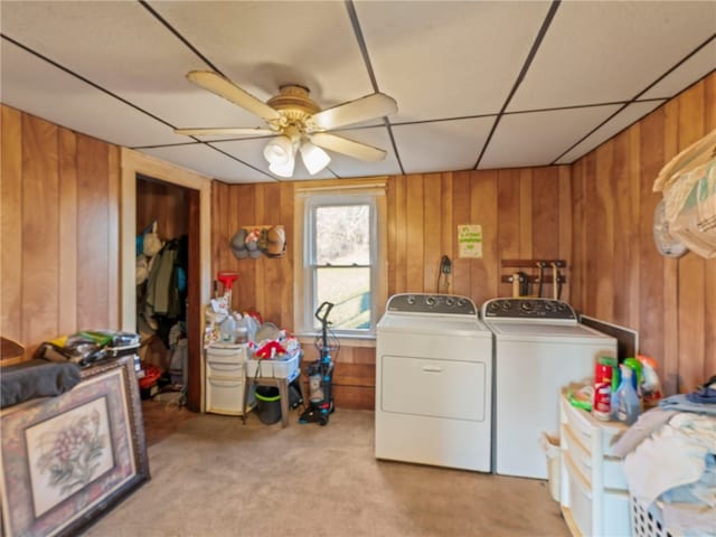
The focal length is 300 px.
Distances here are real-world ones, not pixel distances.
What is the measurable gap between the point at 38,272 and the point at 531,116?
2.91 metres

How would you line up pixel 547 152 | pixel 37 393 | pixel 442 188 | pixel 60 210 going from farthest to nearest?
pixel 442 188 → pixel 547 152 → pixel 60 210 → pixel 37 393

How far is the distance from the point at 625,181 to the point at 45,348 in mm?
3533

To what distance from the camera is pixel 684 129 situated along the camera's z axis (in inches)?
56.3

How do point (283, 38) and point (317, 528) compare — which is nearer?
point (283, 38)

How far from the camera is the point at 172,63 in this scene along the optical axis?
123 cm

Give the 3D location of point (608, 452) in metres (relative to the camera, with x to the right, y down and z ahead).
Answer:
(1.14, 0.84, 1.38)

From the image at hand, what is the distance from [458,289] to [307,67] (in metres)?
2.13

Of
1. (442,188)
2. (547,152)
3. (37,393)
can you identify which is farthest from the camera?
(442,188)

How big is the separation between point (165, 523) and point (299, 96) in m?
2.26

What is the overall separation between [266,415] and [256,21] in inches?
107

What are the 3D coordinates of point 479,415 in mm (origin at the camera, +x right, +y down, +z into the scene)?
(800, 970, 2008)

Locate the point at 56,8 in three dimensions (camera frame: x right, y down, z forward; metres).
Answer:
(-0.95, -0.82, 0.96)

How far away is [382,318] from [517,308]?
1.10 m

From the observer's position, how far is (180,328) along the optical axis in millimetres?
3328

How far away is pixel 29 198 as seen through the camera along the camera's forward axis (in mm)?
1680

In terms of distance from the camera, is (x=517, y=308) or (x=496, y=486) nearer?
(x=496, y=486)

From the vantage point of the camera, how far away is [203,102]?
60.1 inches

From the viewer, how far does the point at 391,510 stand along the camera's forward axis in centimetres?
172

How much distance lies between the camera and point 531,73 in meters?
1.29

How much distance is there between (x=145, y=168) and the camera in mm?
2336

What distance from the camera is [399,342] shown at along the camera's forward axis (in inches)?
83.5

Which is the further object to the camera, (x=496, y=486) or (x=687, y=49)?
(x=496, y=486)
